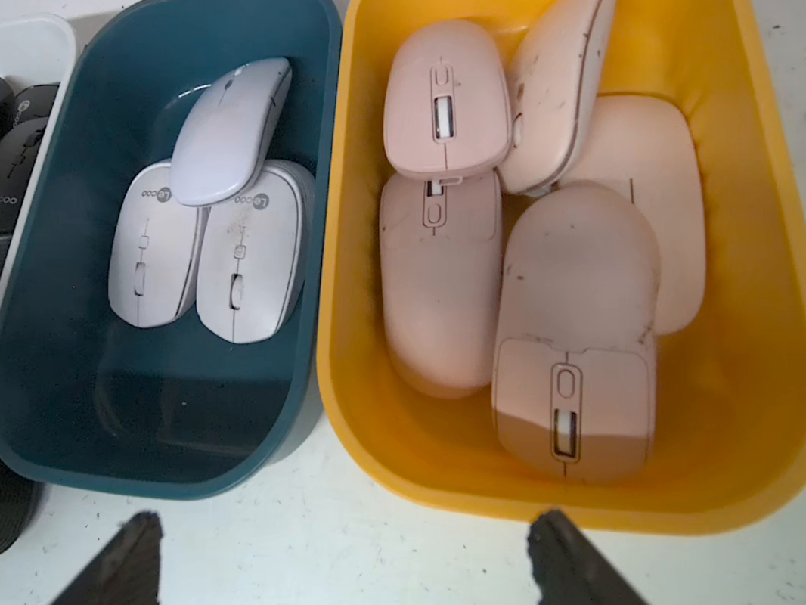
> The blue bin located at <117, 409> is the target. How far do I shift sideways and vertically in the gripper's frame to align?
5.2 inches to the left, 4.6 inches down.
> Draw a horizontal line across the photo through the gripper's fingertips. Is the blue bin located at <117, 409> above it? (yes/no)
Yes.
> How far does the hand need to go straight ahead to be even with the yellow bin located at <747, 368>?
3.4 inches.
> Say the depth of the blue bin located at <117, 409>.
11.3 inches.
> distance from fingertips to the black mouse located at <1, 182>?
11.6 inches.
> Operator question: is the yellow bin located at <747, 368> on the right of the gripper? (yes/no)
Yes.
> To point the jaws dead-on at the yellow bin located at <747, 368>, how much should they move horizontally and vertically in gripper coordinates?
5.7 inches to the right, 1.3 inches down.
